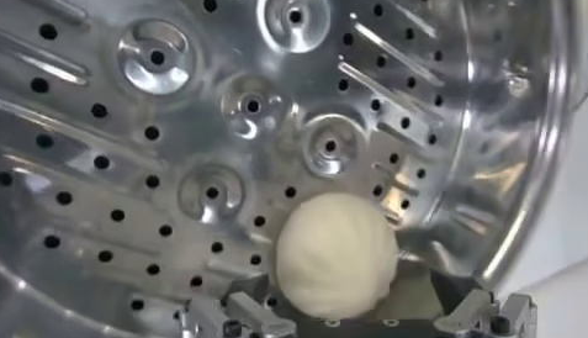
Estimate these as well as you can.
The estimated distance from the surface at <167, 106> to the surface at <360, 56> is 109 mm.
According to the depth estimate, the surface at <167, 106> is 209 mm from the camera.
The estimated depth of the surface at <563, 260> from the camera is 543 mm.
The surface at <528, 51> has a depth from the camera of 209 mm.
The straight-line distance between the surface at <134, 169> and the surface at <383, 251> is 140 mm.
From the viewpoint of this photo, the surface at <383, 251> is 229 mm away.
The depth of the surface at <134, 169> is 212 mm.
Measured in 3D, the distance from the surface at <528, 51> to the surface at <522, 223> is 94 mm.
